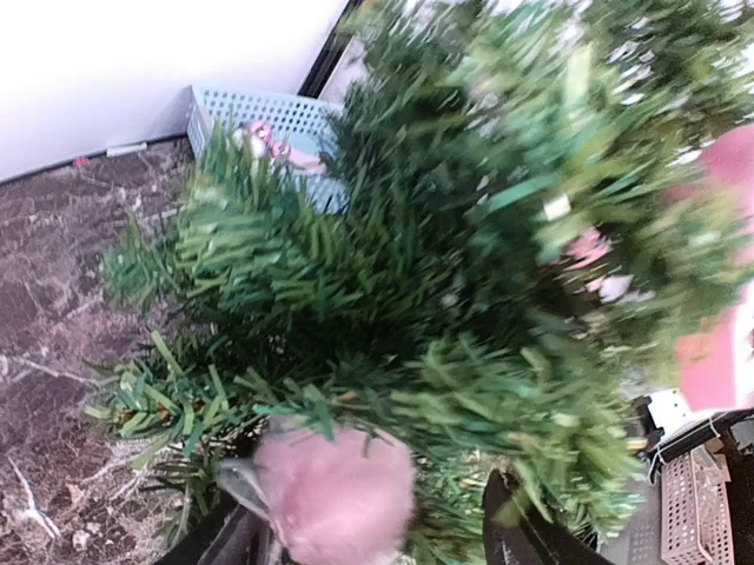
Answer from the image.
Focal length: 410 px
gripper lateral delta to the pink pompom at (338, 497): 1.0 centimetres left
